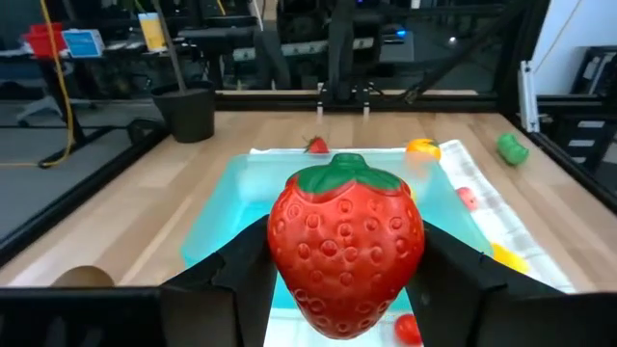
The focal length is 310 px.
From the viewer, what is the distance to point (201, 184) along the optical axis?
48.3 centimetres

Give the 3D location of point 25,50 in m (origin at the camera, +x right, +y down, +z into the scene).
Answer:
(-1.790, -0.791, 1.938)

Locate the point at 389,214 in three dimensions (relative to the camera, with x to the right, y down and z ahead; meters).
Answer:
(0.018, 0.009, 0.071)

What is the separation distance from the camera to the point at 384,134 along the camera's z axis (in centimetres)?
62.0

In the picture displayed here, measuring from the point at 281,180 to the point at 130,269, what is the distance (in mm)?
200

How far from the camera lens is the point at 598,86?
2.769 metres

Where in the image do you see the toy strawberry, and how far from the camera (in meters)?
(344, 244), 0.068 meters

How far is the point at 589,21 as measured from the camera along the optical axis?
269.2cm

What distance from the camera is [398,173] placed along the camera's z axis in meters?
0.403

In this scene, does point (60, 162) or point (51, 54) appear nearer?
point (51, 54)

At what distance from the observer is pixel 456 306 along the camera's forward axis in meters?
0.067

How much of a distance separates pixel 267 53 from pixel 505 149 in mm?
409

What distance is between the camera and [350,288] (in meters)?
0.069

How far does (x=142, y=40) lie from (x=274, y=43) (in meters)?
2.117

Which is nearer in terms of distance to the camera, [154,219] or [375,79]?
[154,219]

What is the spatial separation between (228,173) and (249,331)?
309 millimetres

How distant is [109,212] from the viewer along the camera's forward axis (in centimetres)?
42.5

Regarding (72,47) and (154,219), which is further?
(72,47)
